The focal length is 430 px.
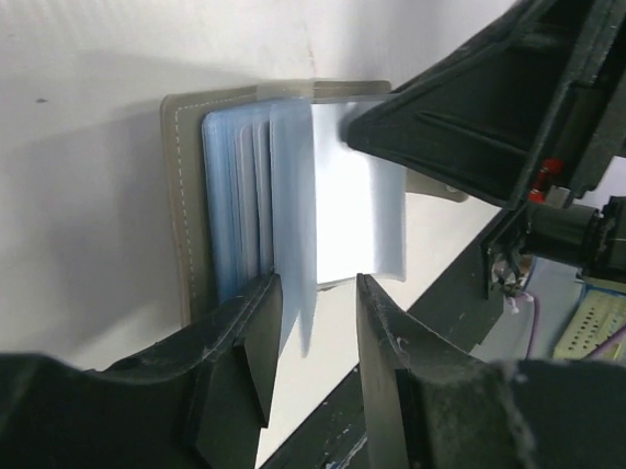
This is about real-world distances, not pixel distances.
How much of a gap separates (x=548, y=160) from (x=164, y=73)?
142 millimetres

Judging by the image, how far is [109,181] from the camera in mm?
143

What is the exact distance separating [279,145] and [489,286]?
1.055 feet

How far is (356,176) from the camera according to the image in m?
0.207

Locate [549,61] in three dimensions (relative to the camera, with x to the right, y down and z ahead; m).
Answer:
(0.082, -0.059, 0.143)

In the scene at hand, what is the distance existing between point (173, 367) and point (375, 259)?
0.158 meters

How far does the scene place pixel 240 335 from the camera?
0.088m

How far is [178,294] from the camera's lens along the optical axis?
0.568 feet

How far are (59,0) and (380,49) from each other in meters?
0.147

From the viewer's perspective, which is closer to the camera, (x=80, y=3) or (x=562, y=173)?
(x=80, y=3)

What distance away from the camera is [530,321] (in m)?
0.552

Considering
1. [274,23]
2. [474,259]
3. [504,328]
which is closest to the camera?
[274,23]

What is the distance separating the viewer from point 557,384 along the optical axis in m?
0.031

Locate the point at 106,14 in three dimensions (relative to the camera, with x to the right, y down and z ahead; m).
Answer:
(-0.062, -0.066, 0.130)

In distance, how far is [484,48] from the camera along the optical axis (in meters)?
0.153

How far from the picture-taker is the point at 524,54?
146mm

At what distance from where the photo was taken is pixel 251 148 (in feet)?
0.505

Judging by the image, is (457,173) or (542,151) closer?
(542,151)

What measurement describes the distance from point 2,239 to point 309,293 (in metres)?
0.109

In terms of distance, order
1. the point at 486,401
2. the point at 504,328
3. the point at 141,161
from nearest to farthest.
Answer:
the point at 486,401
the point at 141,161
the point at 504,328

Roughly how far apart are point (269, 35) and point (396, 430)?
0.159 metres

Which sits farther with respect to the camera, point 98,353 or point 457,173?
point 457,173

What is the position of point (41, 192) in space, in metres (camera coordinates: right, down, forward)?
(-0.081, -0.013, 0.130)
